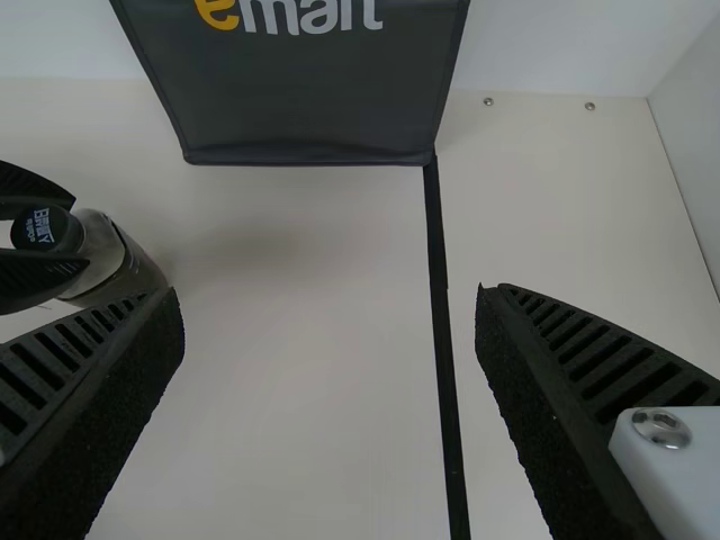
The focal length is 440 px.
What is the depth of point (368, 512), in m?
0.378
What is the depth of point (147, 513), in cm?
36.9
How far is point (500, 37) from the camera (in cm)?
52.8
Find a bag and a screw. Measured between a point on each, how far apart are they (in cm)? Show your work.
Bag: at (263, 81), depth: about 41.2 cm
Screw: at (676, 433), depth: about 6.1 cm
Gap in the image plane: about 24.1 cm
Depth gap = 41.2 - 6.1 = 35.1 cm
Total distance = sqrt(gap in the image plane^2 + depth gap^2) = sqrt(24.1^2 + 35.1^2) = 42.6 cm
